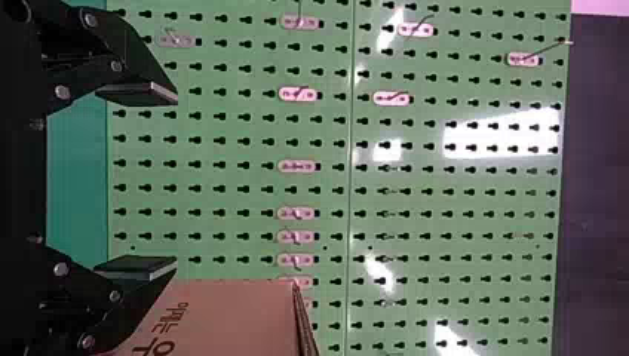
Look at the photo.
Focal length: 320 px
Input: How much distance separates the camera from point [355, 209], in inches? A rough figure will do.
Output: 27 inches.
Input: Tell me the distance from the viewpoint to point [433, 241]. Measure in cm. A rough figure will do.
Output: 71 centimetres.
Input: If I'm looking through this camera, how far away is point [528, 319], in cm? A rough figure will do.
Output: 74 centimetres.
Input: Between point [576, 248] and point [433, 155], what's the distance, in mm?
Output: 578 millimetres.
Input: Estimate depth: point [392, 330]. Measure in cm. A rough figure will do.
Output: 71 centimetres.
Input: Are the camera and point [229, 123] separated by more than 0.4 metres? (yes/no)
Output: Yes.
